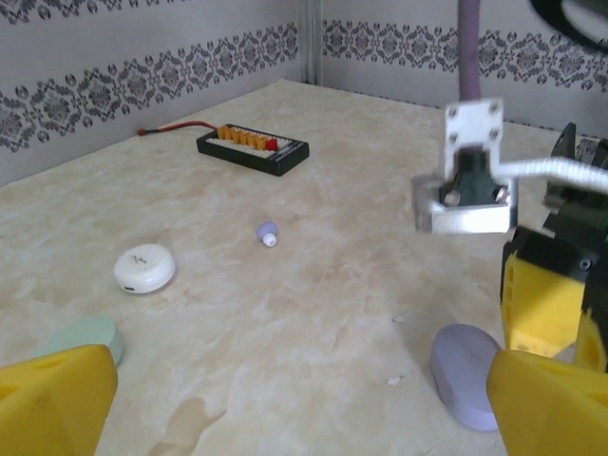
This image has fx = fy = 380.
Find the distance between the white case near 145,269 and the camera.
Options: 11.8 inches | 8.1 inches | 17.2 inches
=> 11.8 inches
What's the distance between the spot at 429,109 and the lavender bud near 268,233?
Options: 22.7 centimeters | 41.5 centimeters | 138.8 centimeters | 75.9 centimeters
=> 41.5 centimeters
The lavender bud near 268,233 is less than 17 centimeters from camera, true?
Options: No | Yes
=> No
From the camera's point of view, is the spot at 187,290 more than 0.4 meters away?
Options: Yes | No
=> No
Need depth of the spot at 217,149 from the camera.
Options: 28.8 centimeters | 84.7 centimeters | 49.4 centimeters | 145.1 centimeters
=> 49.4 centimeters
